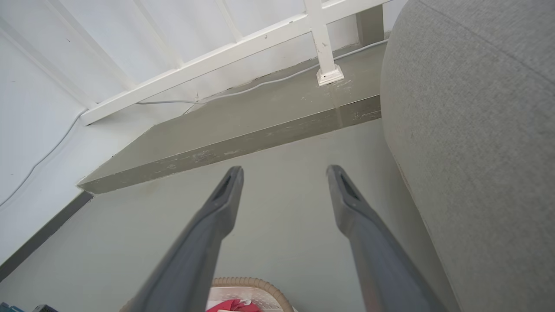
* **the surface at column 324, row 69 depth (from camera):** 57.9 cm.
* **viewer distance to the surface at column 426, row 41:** 18.8 cm.
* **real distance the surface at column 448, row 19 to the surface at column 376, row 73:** 39.3 cm.
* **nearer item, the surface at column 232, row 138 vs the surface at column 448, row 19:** The surface at column 448, row 19.
